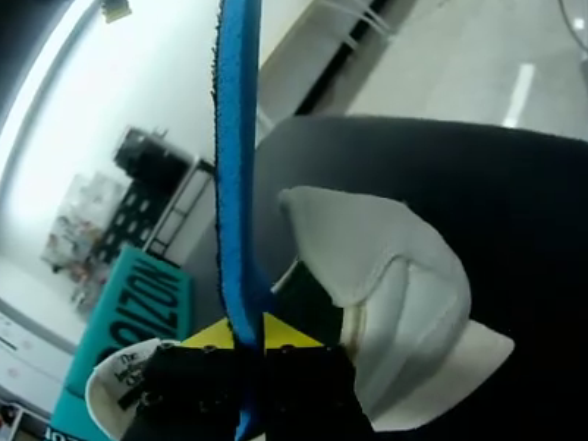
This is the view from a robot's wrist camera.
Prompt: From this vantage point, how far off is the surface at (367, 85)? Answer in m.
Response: 2.30 metres

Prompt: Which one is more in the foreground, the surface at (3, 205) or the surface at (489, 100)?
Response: The surface at (489, 100)

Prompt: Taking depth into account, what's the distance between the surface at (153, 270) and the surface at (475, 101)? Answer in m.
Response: 1.49 metres

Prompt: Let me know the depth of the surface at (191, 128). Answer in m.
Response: 2.66 metres

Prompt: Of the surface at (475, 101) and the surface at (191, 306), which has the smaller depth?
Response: The surface at (191, 306)

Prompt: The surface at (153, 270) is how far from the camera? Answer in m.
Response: 0.56 metres

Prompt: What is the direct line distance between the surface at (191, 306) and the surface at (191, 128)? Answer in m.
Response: 2.48 metres

